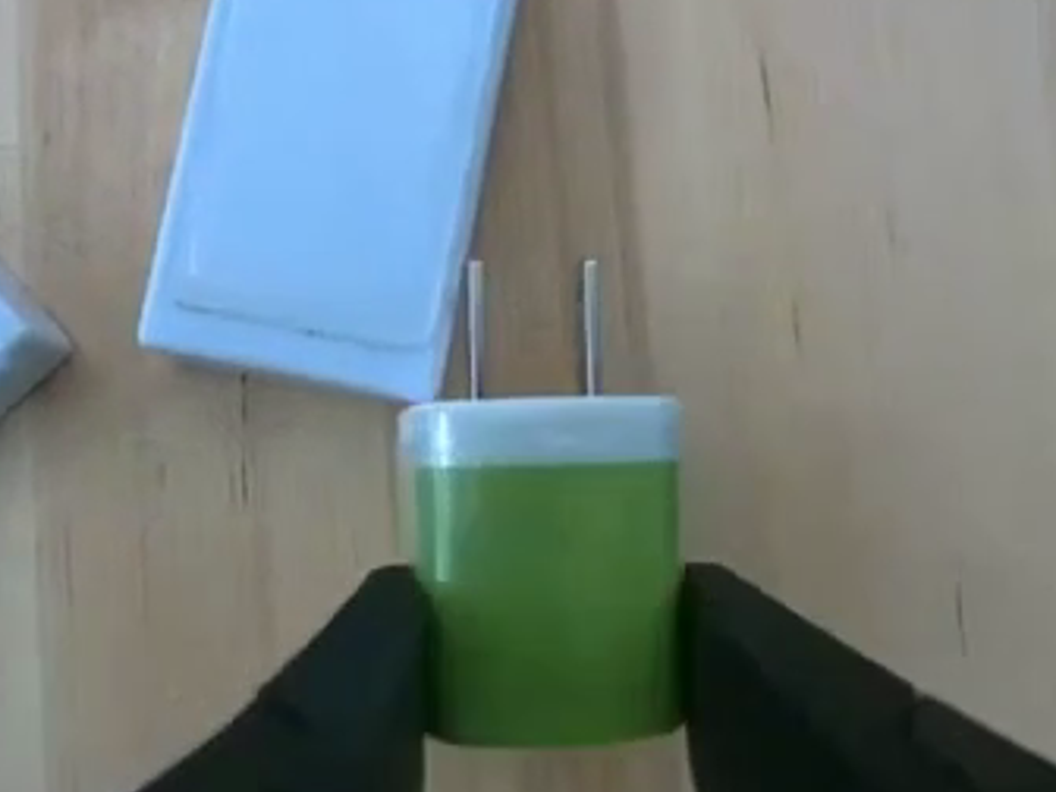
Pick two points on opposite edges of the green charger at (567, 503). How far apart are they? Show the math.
Actual span: about 2.7 cm
Edges: (408, 506), (678, 501)
Apparent span = sqrt((678 - 408)^2 + (506 - 501)^2) = 270 px
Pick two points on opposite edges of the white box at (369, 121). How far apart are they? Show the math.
Actual span: about 3.3 cm
Edges: (191, 85), (484, 145)
Apparent span = sqrt((484 - 191)^2 + (145 - 85)^2) = 299 px
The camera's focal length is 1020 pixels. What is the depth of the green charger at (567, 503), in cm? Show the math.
Depth = focal length * actual span / apparent span = 1020 * 2.7 / 270 = 10.2 cm
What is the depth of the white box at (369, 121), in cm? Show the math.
Depth = focal length * actual span / apparent span = 1020 * 3.3 / 299 = 11.3 cm
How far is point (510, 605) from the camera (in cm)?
9.9
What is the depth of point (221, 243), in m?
0.110
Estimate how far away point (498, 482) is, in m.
0.099
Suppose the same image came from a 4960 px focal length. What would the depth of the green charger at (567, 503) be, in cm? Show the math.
Depth = focal length * actual span / apparent span = 4960 * 2.7 / 270 = 49.6 cm
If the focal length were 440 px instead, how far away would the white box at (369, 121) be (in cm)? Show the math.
Depth = focal length * actual span / apparent span = 440 * 3.3 / 299 = 4.9 cm
